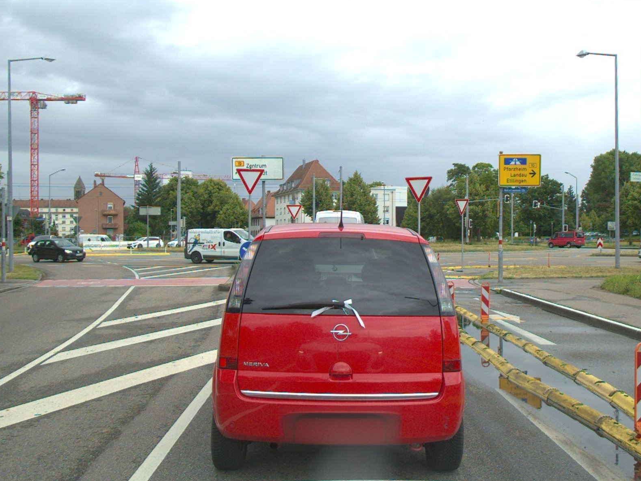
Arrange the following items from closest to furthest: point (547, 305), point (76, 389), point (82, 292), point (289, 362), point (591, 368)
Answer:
point (289, 362) → point (76, 389) → point (591, 368) → point (547, 305) → point (82, 292)

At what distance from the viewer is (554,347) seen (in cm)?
974

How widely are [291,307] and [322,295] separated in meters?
0.21

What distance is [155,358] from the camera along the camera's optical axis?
333 inches

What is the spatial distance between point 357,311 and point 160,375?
4135 mm

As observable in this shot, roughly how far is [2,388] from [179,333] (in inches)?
151

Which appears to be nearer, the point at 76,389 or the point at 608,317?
the point at 76,389

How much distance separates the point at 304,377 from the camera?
3839 millimetres

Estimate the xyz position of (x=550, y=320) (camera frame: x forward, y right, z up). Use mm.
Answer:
(12736, 4522, -1499)

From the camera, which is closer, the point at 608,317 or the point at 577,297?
the point at 608,317

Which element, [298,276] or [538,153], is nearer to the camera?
[298,276]

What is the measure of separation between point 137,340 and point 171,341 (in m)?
0.59

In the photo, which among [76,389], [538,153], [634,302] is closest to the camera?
[76,389]

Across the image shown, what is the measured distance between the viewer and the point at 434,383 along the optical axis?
390 centimetres

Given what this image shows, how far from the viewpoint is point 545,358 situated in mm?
8448

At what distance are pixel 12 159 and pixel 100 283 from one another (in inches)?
420

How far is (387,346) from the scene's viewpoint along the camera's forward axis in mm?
3881

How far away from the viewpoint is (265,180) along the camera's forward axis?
23228 mm

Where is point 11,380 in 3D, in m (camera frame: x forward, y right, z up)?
(7.41, -3.42, -1.48)

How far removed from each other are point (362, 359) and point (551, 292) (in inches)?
592

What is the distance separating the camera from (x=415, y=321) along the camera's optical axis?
394 cm

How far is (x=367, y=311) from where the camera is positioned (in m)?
3.93

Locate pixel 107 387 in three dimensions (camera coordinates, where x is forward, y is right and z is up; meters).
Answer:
(6.88, -2.20, -1.45)
